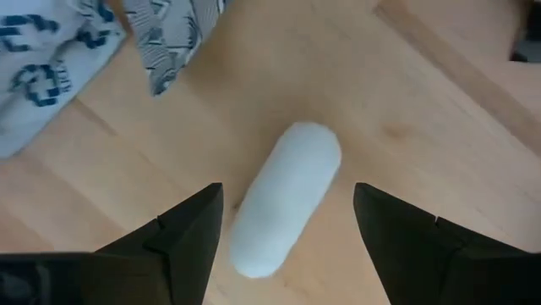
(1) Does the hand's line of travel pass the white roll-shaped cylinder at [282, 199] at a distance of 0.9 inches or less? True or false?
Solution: True.
